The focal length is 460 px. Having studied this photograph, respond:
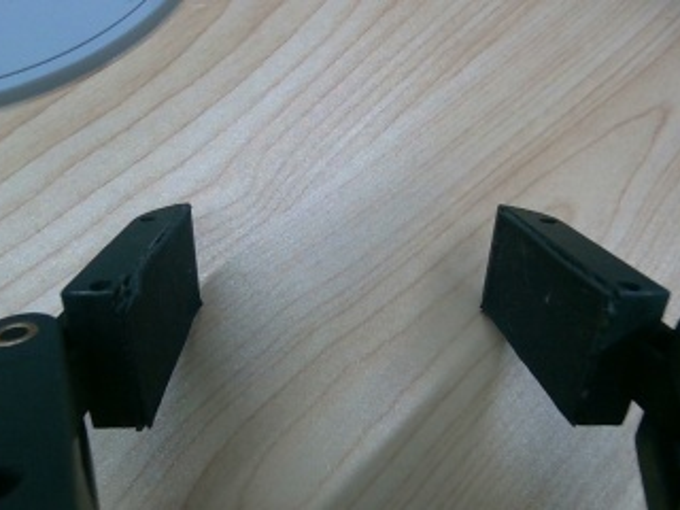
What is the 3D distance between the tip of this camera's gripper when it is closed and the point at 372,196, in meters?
0.017

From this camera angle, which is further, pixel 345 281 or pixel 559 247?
pixel 345 281

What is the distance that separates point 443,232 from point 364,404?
0.046 m

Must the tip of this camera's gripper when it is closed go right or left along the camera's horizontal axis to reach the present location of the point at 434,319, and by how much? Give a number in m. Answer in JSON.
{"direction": "right", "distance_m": 0.022}

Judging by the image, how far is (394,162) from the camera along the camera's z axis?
123 mm

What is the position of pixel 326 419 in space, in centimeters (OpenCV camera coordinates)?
(-0.3, 3.4, 9.5)

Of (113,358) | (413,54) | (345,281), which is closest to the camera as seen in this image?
(113,358)

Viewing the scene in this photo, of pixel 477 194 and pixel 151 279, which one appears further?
pixel 477 194

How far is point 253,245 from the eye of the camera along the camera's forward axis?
11.0 centimetres

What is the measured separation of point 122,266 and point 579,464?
0.094 m

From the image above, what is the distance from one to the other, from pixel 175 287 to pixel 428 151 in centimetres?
7.7

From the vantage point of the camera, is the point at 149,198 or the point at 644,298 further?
the point at 149,198

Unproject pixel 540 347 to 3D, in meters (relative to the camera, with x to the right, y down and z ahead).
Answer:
(0.034, 0.016, 0.080)

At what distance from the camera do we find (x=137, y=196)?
4.48 inches

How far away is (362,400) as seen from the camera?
97mm

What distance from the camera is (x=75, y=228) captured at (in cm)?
10.9

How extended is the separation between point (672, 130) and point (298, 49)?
4.30 inches

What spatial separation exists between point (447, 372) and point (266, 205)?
0.191 feet

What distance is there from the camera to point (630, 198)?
123 millimetres

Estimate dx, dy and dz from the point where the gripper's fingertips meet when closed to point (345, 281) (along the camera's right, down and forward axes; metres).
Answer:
(0.002, 0.011, 0.000)

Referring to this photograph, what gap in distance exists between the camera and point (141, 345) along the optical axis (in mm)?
67

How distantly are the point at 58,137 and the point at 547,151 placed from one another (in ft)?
0.432

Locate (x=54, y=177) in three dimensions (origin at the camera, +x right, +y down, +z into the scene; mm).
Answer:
(-73, -20, 114)

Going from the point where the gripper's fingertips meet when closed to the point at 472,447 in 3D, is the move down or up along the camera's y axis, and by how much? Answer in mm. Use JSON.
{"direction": "down", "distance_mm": 44}

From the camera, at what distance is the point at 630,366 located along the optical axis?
6.9cm

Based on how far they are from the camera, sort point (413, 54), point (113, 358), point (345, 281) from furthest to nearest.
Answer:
point (413, 54) → point (345, 281) → point (113, 358)

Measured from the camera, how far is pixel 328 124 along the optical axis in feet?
0.416
